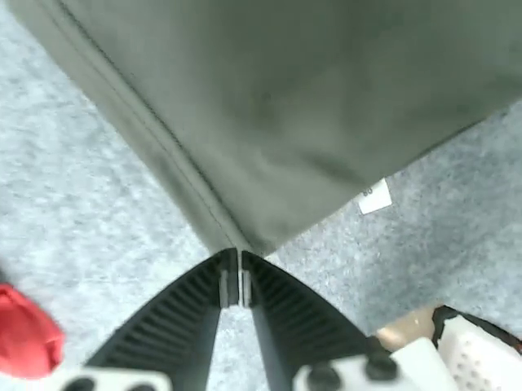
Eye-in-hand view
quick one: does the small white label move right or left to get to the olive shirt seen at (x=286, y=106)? left
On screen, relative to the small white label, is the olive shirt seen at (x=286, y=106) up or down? up
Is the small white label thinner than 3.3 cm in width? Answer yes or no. yes
